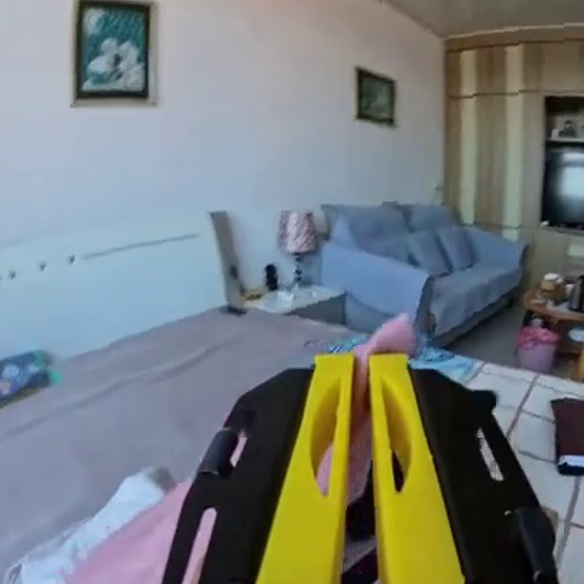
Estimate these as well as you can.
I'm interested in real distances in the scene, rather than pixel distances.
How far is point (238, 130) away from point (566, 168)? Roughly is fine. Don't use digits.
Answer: Three hundred two centimetres
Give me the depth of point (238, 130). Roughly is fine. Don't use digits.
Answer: Two hundred thirty-seven centimetres
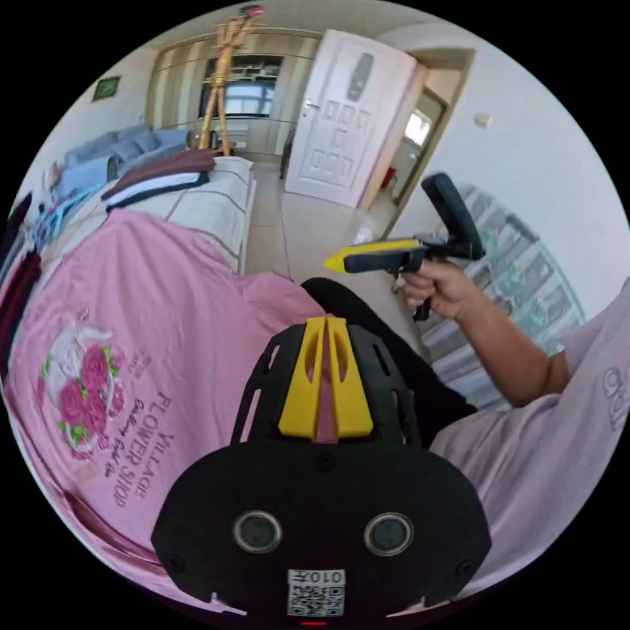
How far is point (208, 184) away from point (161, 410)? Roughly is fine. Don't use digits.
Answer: Fifty-nine centimetres
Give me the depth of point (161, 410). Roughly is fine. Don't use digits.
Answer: Fourteen centimetres
